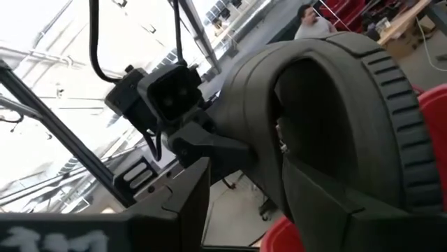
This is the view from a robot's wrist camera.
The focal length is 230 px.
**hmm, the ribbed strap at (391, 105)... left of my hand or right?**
Right

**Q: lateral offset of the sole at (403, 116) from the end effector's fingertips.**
2.6 in to the right

